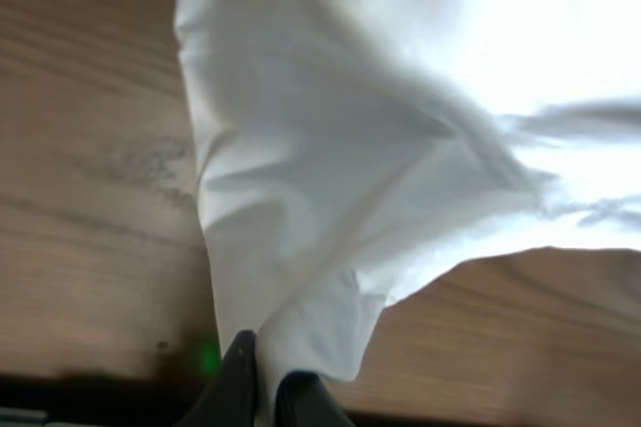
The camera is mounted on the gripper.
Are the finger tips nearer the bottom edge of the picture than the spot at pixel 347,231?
yes

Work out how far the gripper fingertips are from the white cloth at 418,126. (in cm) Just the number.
15

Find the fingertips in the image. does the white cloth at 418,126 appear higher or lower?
higher

